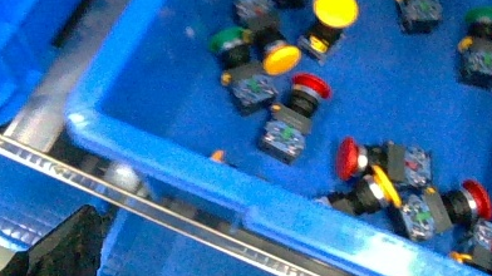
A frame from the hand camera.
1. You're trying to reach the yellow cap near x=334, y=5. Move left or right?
right
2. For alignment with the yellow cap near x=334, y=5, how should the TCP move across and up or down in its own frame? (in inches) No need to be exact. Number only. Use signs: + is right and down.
2, 3
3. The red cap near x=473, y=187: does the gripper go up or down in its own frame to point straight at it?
down
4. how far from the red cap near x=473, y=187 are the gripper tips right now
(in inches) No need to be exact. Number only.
14
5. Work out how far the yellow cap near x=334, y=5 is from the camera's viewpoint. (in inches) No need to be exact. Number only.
17
